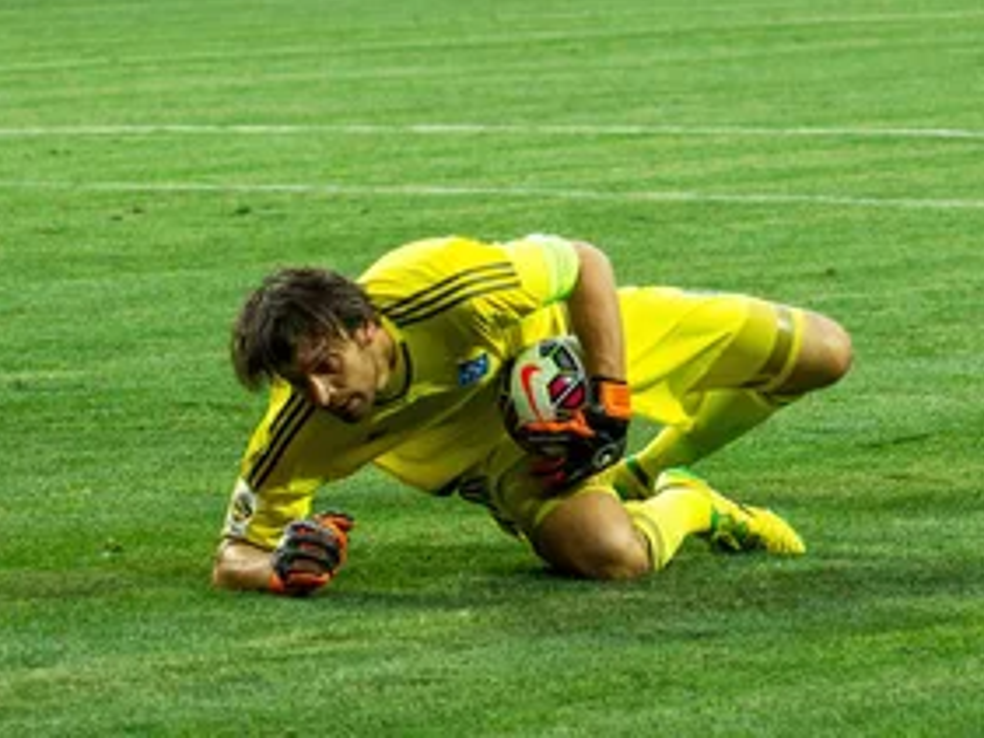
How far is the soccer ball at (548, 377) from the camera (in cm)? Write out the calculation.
Edges: (549, 336), (548, 428)
Physical span ≈ 19.4 cm
Span in pixels = √((549 - 548)² + (428 - 336)²) = 92 px
Focal length ≈ 6780 px
Depth = focal length · physical span / span in pixels = 6780 · 19.4 / 92 = 1429.7 cm
